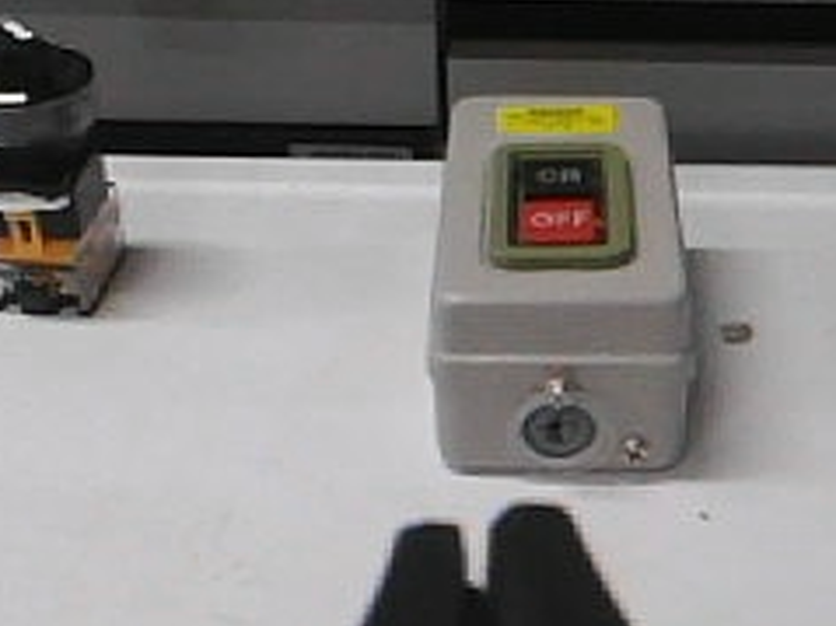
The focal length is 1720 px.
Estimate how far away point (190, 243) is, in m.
0.49
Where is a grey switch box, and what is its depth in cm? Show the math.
Position in the image: (561, 354)
Endpoints: (435, 285), (687, 285)
Span in the image = 687 - 435 = 252 px
True span ~ 5.5 cm
Depth = focal length * true span / span in the image = 1720 * 5.5 / 252 = 37.5 cm
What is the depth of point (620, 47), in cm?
51.3
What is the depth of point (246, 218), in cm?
50.0
